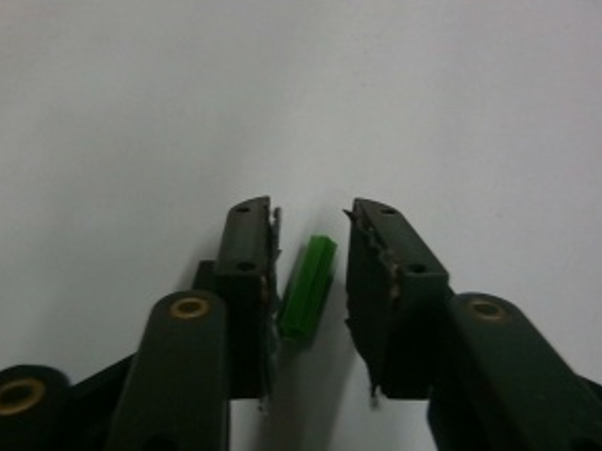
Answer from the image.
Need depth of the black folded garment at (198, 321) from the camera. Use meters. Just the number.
no black folded garment in this image
I want to know how far the point at (156, 53) is from the white table at (473, 97). Use meters. Just the number.
0.097
